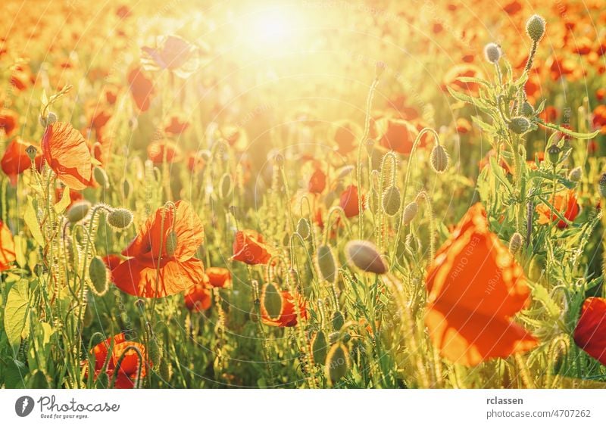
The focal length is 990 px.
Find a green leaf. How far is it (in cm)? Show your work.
Position in the image: (33, 222)
Edge pixels: (27, 196), (40, 245)
Size in pixels = √((40 - 27)² + (245 - 196)²) = 51 px
Physical size ≈ 2.7 cm
Depth = focal length × physical size / size in pixels = 990 × 2.7 / 51 = 52.4 cm
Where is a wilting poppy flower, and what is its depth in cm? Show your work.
Position in the image: (476, 295)
Edge pixels: (472, 206), (481, 362)
Size in pixels = √((481 - 472)² + (362 - 206)²) = 156 px
Physical size ≈ 7.3 cm
Depth = focal length × physical size / size in pixels = 990 × 7.3 / 156 = 46.3 cm
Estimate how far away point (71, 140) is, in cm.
51.5
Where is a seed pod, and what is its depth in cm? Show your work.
Position in the image: (337, 363)
Edge pixels: (332, 385), (341, 343)
Size in pixels = √((341 - 332)² + (385 - 343)²) = 43 px
Physical size ≈ 2.1 cm
Depth = focal length × physical size / size in pixels = 990 × 2.1 / 43 = 48.3 cm
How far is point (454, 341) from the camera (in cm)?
46.3
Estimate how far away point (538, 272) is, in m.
0.52
